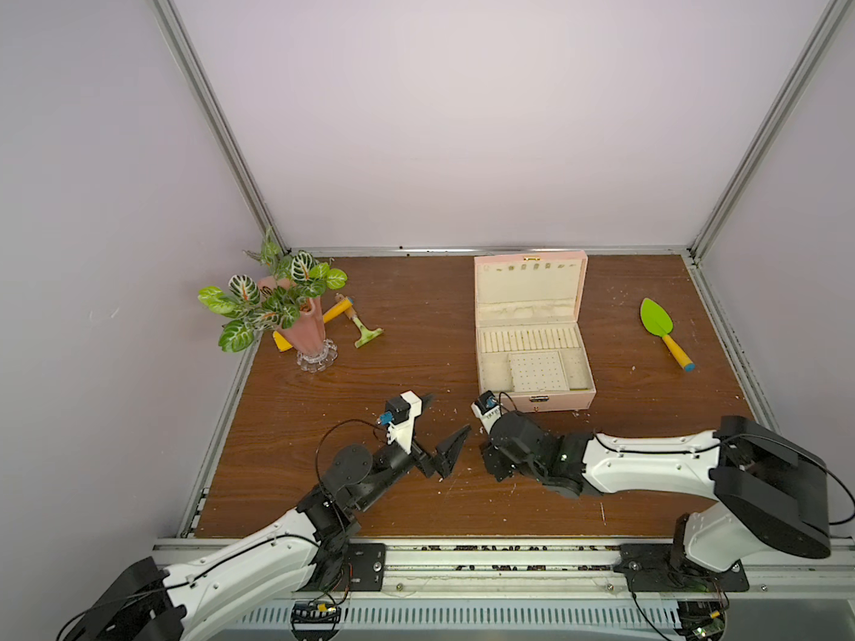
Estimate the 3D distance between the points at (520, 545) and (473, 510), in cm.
10.1
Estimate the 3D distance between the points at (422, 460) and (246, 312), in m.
0.396
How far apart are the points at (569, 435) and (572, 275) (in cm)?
37.4
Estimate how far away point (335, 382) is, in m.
0.989
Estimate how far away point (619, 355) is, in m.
1.023
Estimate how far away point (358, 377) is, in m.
0.996
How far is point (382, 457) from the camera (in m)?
0.683
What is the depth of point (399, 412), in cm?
64.1
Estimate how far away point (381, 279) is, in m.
1.190
